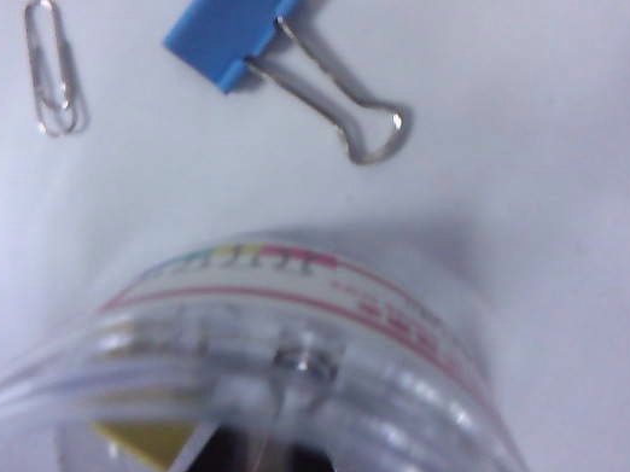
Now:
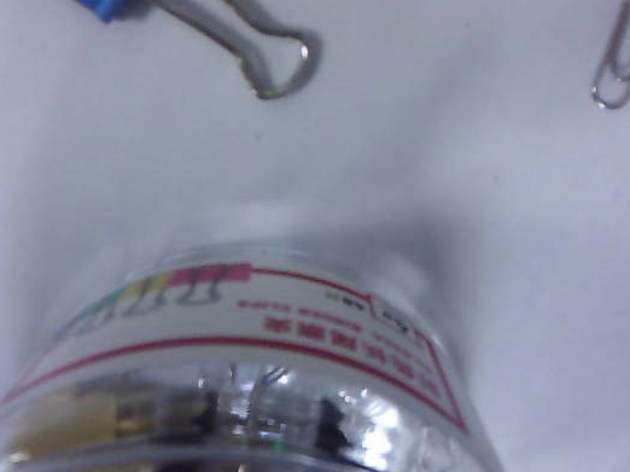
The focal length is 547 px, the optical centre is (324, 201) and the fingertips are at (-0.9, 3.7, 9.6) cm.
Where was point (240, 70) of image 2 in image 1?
[338, 138]
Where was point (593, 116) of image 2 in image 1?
out of view
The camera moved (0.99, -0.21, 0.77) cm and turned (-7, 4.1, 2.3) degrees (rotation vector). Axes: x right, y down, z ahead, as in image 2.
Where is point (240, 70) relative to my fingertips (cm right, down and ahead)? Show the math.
Match in image 1: (338, 138)
Lens distortion: small
Corrected for the turn = (338, 138) rotated by (7, -4.1, -2.3) degrees = (295, 69)
Shift in x = 295 - 240 = 55 px
Pixels from centre = 295 - 324 = -29 px
Depth = (focal length · move right - pixels from centre · move ahead) / shift = (547 · 0.99 - (-29) · 0.77) / 55 = (541.53 - (-22.33)) / 55 = 563.86 / 55 = 10.3 cm
Right of the camera = (x - centre x) · depth / focal length = (240 - 324) · 10.3 / 547 = -1.6 cm
Down from the camera = (y - centre y) · depth / focal length = (70 - 201) · 10.3 / 547 = -2.5 cm
From the fingertips = (right, down, depth) - fingertips = (-1.6, -2.5, 10.3) - (-0.9, 3.7, 9.6) = (-0.7, -6.2, 0.7) cm
Between the fingers? no
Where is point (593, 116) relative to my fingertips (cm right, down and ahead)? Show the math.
Match in image 1: out of view, so can't triangulate
Depth ≈ 10.8 cm
Right of the camera = (x - centre x) · depth / focal length = (593 - 324) · 10.8 / 547 = 5.3 cm
Down from the camera = (y - centre y) · depth / focal length = (116 - 201) · 10.8 / 547 = -1.7 cm
From the fingertips = (right, down, depth) - fingertips = (5.3, -1.7, 10.8) - (-0.9, 3.7, 9.6) = (6.2, -5.4, 1.2) cm
Between the fingers? no
